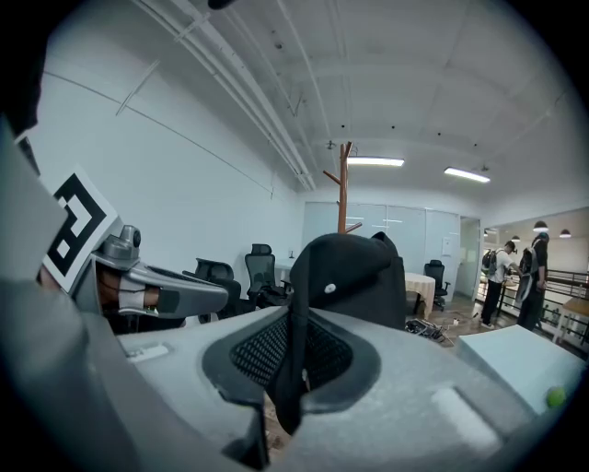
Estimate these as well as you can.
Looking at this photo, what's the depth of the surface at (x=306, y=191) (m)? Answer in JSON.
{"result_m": 3.90}

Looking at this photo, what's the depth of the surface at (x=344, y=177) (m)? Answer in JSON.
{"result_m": 0.56}

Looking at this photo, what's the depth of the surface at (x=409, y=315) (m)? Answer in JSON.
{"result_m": 2.06}

